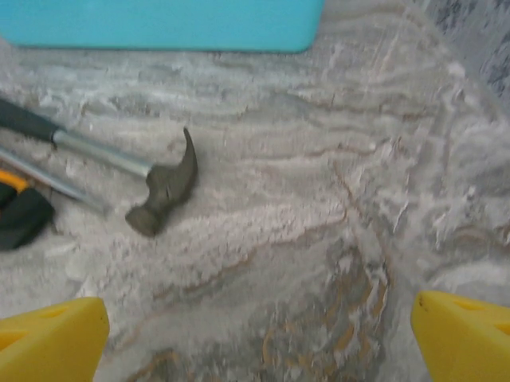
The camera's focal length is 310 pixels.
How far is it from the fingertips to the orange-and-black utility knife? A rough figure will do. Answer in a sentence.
Measured at the fingertips, my distance to the orange-and-black utility knife is 130 millimetres.
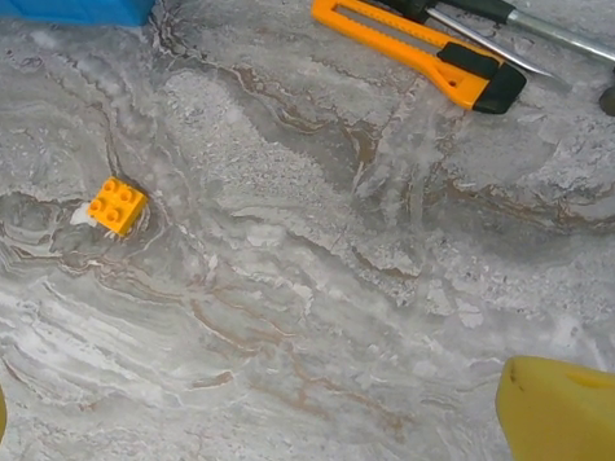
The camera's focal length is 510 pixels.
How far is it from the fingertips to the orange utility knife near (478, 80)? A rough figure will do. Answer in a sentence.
Measured at the fingertips, my distance to the orange utility knife is 277 millimetres.
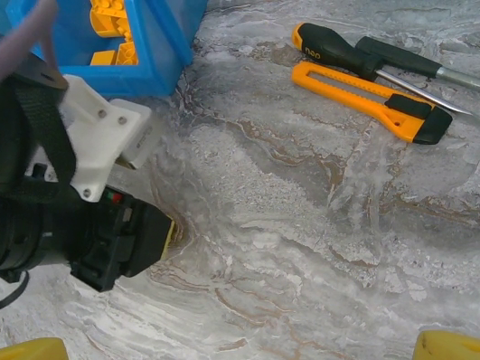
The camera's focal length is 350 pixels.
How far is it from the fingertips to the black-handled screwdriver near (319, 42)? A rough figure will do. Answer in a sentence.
Measured at the fingertips, my distance to the black-handled screwdriver near (319, 42) is 326 millimetres.
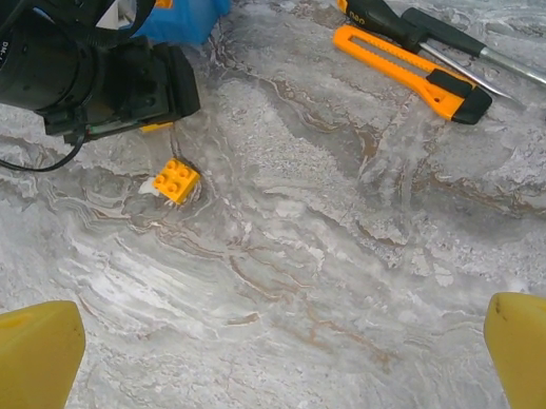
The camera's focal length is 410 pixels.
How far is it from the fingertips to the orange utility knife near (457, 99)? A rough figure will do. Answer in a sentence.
Measured at the fingertips, my distance to the orange utility knife is 289 millimetres.
